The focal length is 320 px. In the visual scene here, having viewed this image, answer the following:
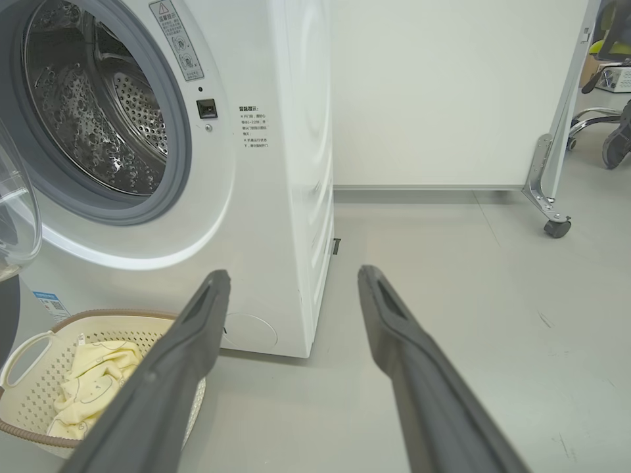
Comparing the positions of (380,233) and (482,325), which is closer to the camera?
(482,325)

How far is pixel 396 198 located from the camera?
1.125 meters

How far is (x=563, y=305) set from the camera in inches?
27.52

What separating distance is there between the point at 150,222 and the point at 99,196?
102 mm

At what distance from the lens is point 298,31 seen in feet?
1.230

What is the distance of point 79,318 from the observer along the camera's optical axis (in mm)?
551

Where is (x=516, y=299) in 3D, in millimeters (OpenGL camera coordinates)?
(427, -133, -720)

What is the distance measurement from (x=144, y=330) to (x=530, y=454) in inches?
24.94

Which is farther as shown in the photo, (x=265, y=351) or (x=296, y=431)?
(x=265, y=351)

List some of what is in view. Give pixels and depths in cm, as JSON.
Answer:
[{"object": "basket", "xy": [93, 316], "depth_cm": 55.6}]

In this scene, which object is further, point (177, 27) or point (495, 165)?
point (495, 165)

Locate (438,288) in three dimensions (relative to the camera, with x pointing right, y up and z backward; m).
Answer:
(0.277, -0.117, -0.763)

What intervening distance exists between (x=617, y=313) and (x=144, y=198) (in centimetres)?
91.1

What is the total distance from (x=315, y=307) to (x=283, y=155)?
0.350 metres

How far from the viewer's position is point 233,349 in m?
0.608

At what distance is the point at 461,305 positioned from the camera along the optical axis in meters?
0.714

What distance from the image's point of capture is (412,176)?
102.7 centimetres

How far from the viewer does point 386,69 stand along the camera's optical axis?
34.04 inches
